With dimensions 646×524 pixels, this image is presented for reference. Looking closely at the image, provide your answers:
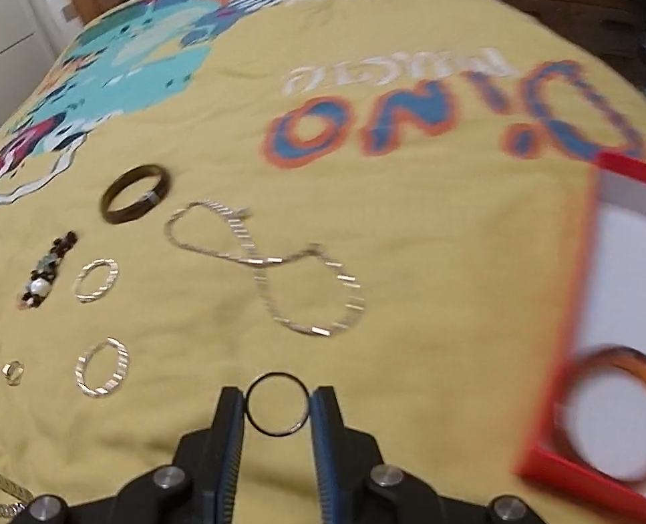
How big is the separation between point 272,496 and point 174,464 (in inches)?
4.20

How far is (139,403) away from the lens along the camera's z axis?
0.200m

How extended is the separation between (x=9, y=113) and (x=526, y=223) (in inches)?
74.33

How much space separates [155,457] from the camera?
17.8 centimetres

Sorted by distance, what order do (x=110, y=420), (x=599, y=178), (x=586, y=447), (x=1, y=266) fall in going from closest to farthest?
(x=586, y=447) → (x=110, y=420) → (x=599, y=178) → (x=1, y=266)

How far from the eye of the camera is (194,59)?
0.641 metres

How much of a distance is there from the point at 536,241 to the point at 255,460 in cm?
20.2

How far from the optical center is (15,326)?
26.8cm

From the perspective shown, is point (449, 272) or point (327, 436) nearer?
point (327, 436)

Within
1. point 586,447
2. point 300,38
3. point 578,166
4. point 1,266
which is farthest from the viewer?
point 300,38

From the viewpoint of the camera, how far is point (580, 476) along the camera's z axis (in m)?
0.118

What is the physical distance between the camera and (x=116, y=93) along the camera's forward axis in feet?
2.063

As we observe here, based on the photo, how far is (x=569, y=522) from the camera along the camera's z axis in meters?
0.123

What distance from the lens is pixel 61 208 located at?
14.71 inches

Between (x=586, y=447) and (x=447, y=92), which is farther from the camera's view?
(x=447, y=92)

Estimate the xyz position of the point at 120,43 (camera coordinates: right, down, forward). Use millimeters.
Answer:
(-603, -700, 1033)

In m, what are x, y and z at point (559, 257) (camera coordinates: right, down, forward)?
(0.143, -0.005, 0.218)

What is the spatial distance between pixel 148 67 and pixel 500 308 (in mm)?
787

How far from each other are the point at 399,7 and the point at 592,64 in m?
0.418

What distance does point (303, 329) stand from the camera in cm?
21.9

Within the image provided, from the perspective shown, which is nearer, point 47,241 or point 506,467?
point 506,467

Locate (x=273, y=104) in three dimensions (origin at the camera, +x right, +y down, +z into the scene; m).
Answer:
(-0.050, -0.171, 0.418)

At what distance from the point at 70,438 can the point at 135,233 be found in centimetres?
17.3
